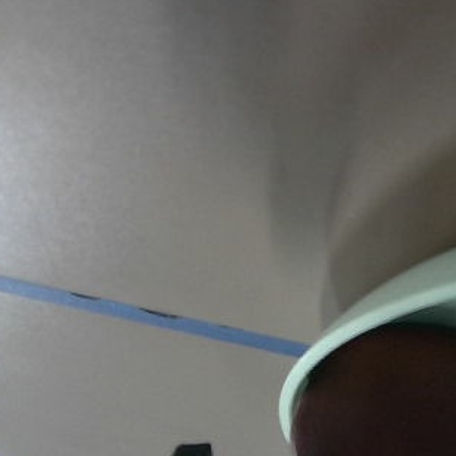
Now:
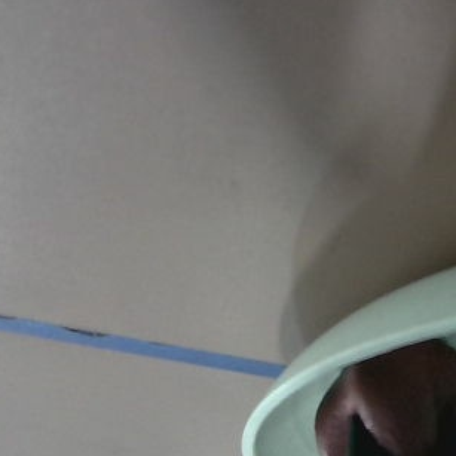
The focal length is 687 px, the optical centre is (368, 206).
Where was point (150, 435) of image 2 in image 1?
[224, 420]
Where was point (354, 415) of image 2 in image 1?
moved
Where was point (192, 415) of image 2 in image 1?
[261, 400]
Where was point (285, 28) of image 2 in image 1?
[317, 19]
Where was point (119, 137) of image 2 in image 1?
[180, 125]
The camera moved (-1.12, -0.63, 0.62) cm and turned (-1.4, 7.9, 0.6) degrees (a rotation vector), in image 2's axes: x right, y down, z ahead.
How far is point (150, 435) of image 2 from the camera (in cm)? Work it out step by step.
In image 1: (224, 420)
Lens distortion: small
With the camera's turn undone = (224, 420) rotated by (1.4, -7.9, -0.6) degrees = (125, 412)
Parallax in x = 125 - 150 = -25 px
Pixels from centre = 125 - 368 = -243 px
Depth = (focal length × move right - pixels from centre × move ahead) / parallax = (687 × (-1.12) - (-243) × 0.62) / (-25) = (-769.44 - (-150.66)) / (-25) = -618.78 / (-25) = 24.8 cm
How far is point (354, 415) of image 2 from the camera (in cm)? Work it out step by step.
In image 1: it moved, so can't triangulate
Depth by eye ≈ 14.4 cm
